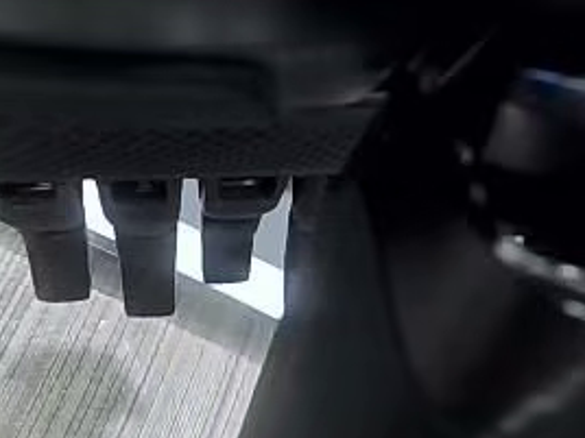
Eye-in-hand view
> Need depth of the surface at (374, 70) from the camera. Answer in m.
0.065 metres
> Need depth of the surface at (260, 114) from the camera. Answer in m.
0.070 metres
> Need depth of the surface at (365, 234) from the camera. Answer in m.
0.063 metres
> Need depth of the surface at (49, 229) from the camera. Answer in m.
0.136 metres
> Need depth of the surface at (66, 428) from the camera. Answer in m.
0.555 metres
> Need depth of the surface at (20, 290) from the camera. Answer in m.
0.575 metres
